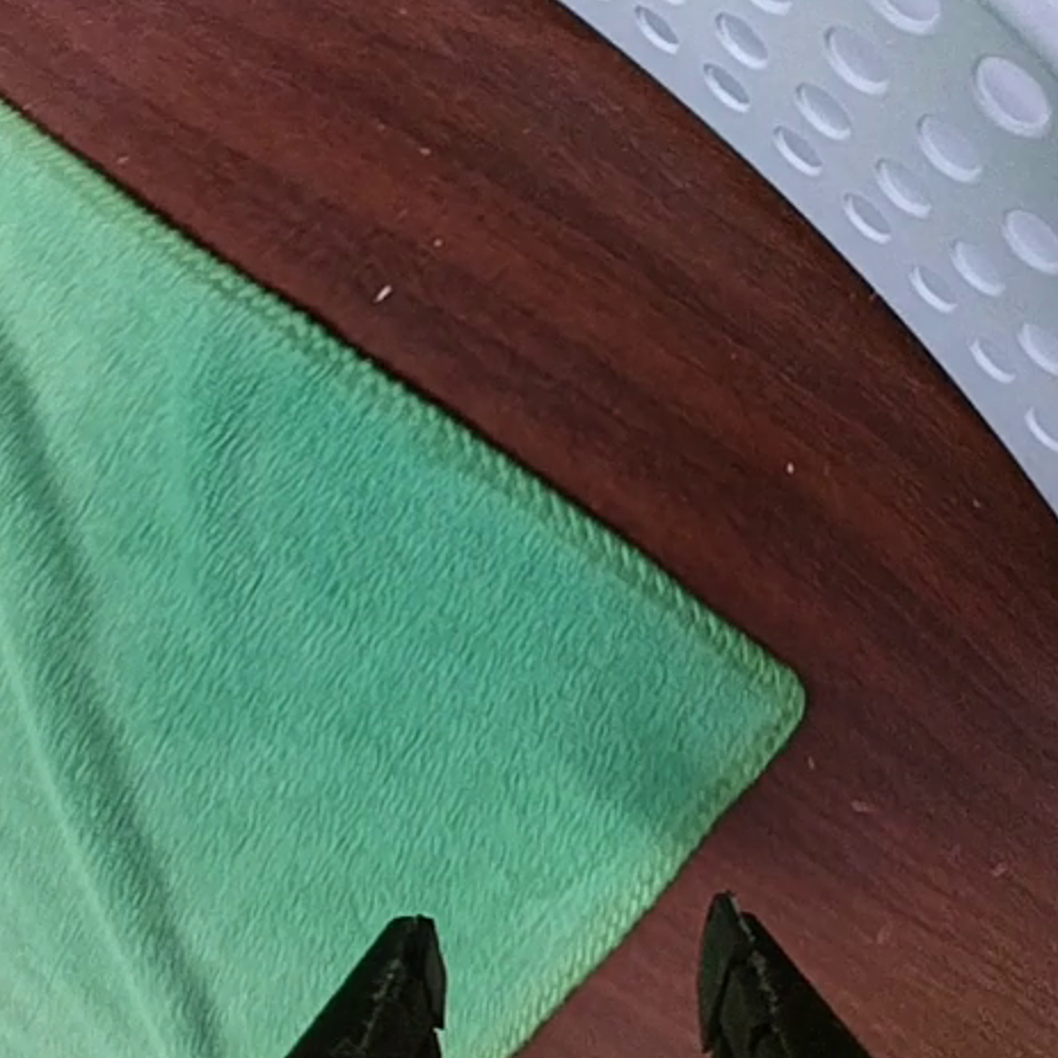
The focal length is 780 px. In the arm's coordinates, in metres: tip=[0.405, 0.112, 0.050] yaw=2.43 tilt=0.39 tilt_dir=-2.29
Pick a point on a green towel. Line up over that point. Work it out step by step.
Green towel: pixel (220, 668)
Going straight down, the gripper lands at: (571, 831)
Gap right in the image ≈ -0.064 m
Gap up in the image ≈ 0.032 m
Image right, in the arm's axes = (cos(yaw), sin(yaw)) = (cos(2.43), sin(2.43)) = (-0.757, 0.653)
Image up, in the arm's axes = (-sin(yaw), cos(yaw)) = (-0.653, -0.757)
Move = gap right × image right + gap up × image up = -0.064 × (-0.757, 0.653) + 0.032 × (-0.653, -0.757) = (0.028, -0.066) m
Target = tip + move = (0.405, 0.112) + (0.028, -0.066) = (0.433, 0.046) m
Distance to move = √(0.028² + (-0.066)²) = 0.072 m
Lined up to begin with (within 0.02 m)? 0.072 ≥ 0.02, so no
